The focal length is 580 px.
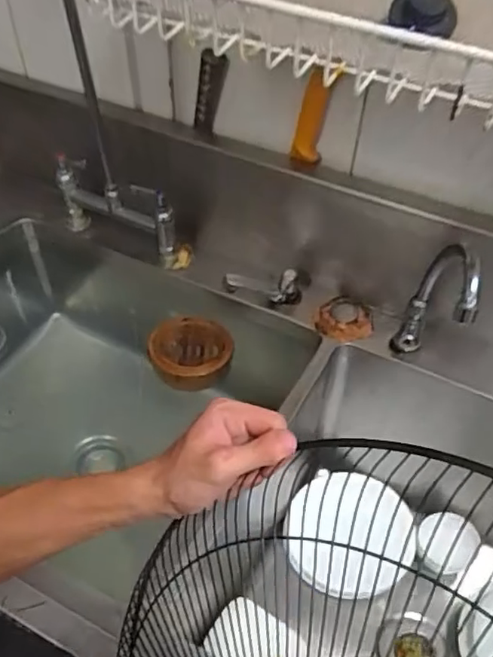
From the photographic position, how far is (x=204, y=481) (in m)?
0.394

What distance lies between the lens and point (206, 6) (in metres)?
0.561

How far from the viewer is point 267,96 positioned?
2.932ft

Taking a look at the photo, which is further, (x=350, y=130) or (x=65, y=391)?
(x=65, y=391)

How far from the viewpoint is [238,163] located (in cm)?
94.2

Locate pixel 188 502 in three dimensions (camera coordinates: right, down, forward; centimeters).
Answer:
(-4.2, 12.7, 40.0)

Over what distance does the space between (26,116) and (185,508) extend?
36.04 inches

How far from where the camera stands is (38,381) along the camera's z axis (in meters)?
1.154

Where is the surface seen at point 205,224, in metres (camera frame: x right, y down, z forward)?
(-0.073, -0.162, 1.055)

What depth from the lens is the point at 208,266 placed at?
3.609ft

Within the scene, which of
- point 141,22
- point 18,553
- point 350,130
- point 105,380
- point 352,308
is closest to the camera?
point 18,553

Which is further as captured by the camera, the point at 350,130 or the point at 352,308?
the point at 352,308

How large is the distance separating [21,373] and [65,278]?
208mm

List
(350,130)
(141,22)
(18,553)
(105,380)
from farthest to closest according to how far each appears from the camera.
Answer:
(105,380) → (350,130) → (141,22) → (18,553)

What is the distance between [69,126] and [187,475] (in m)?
0.826

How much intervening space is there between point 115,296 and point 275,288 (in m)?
0.370

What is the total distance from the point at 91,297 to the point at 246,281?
0.406 meters

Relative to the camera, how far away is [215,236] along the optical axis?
1057mm

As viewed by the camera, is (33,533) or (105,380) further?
(105,380)

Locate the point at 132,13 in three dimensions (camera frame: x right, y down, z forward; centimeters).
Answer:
(-9.8, -25.5, 55.6)

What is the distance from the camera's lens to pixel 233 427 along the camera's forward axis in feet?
1.379

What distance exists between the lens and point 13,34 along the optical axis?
3.575 ft

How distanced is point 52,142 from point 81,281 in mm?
245
